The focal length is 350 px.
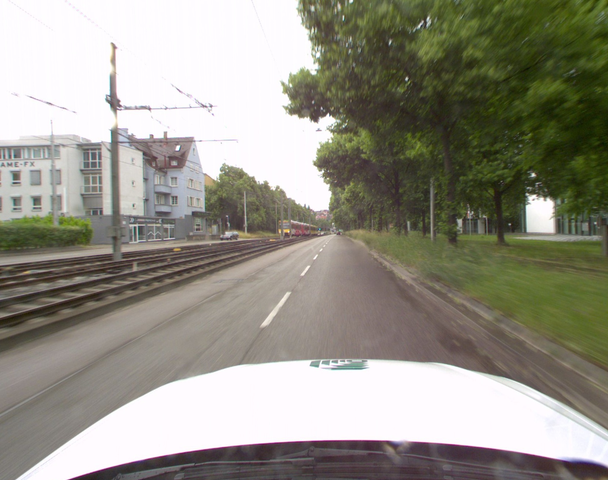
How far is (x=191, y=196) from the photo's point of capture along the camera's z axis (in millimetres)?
62017

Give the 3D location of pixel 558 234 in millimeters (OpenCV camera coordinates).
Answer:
(34271, -660, 44587)

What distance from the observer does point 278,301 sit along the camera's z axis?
7.65 meters

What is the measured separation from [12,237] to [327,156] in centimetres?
2053

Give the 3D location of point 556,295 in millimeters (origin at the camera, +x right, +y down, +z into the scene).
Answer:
(3324, 723, 4393)

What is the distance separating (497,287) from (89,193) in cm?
5188

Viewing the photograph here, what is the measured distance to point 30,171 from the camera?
45.0 m

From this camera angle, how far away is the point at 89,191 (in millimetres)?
47246

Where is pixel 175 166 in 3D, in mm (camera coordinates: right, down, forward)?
(-20405, -11850, 59086)

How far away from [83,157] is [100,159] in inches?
151

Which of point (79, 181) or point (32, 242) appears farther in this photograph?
point (79, 181)

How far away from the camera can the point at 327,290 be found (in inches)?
338

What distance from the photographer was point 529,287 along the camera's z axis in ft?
16.3

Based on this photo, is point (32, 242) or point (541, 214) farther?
point (541, 214)

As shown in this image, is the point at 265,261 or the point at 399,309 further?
the point at 265,261

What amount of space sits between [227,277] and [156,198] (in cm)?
5032

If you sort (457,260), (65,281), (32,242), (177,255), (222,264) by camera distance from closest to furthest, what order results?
(457,260), (65,281), (222,264), (177,255), (32,242)

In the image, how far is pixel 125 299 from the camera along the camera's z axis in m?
7.59

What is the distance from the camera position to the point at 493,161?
61.4ft

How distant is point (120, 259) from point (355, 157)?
13.1 m

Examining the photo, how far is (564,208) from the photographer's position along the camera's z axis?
2517 centimetres

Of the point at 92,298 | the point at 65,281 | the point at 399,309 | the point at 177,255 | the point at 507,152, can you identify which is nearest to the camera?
the point at 399,309

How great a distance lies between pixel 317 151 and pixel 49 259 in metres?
16.0
